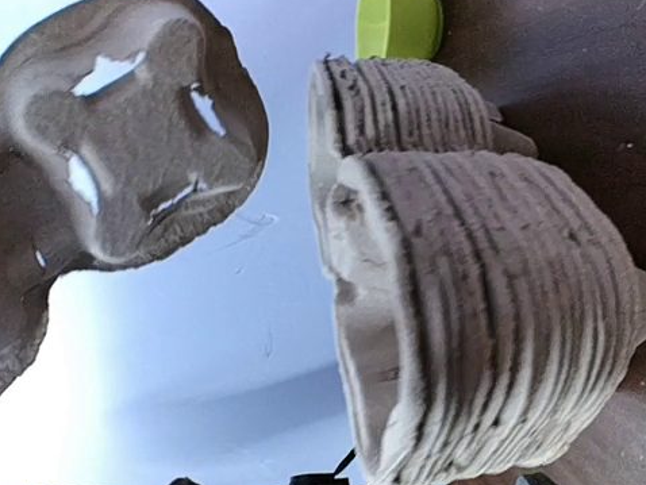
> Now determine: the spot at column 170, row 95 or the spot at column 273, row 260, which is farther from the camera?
the spot at column 273, row 260
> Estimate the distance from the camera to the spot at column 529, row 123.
22.3 centimeters
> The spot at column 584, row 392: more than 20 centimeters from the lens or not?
no
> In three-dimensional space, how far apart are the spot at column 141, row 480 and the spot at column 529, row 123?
68.4 centimeters
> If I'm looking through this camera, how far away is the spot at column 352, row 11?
50.7 centimeters
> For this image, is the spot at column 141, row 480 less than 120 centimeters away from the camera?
yes
